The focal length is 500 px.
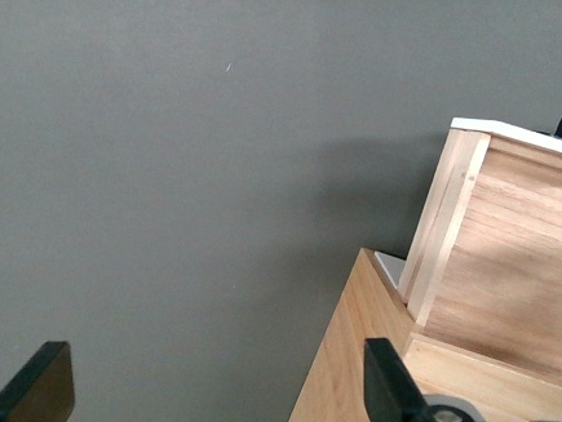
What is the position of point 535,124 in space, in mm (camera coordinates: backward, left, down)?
(-562, -280, -96)

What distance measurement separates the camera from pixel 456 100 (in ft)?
1.812

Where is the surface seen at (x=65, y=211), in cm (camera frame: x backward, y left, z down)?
(-57.1, 25.2, 0.0)

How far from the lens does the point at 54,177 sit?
560mm

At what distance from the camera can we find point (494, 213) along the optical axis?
46.6 cm

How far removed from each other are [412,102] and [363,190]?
111 millimetres

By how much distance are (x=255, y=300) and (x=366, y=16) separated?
0.347m

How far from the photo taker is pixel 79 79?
0.531 metres

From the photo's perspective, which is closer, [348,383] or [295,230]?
[348,383]

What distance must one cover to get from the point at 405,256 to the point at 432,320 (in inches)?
5.13

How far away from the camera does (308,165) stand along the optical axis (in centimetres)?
56.7

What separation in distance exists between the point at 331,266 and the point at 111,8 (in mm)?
380

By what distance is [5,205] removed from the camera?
0.567 meters

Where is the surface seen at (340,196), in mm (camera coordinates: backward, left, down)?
(-578, -67, -17)

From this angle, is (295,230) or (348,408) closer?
(348,408)

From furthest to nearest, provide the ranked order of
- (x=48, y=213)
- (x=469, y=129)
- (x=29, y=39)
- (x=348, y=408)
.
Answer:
(x=48, y=213), (x=29, y=39), (x=348, y=408), (x=469, y=129)

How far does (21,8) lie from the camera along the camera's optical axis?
50.9cm

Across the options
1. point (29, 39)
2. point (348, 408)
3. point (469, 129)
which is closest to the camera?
point (469, 129)

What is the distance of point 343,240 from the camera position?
592 mm

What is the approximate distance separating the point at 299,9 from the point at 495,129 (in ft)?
0.816

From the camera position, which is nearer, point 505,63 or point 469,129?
point 469,129

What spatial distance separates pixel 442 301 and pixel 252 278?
221 mm

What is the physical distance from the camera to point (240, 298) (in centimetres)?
60.8
